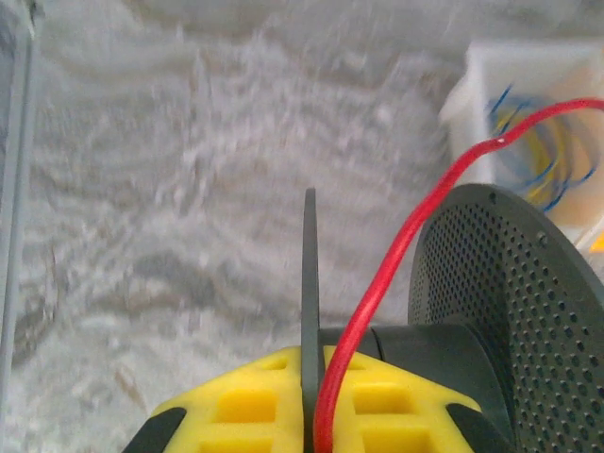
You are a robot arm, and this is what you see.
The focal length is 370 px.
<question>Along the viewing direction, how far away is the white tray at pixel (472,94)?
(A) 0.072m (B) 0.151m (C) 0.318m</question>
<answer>C</answer>
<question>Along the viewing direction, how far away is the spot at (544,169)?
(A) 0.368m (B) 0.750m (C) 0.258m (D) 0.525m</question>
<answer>A</answer>
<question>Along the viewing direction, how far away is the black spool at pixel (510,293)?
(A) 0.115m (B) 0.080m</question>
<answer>A</answer>
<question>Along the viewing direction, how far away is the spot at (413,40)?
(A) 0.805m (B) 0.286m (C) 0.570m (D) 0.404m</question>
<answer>D</answer>
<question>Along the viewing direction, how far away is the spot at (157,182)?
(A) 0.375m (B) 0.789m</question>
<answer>A</answer>
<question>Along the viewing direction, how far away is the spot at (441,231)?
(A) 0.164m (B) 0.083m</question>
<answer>A</answer>
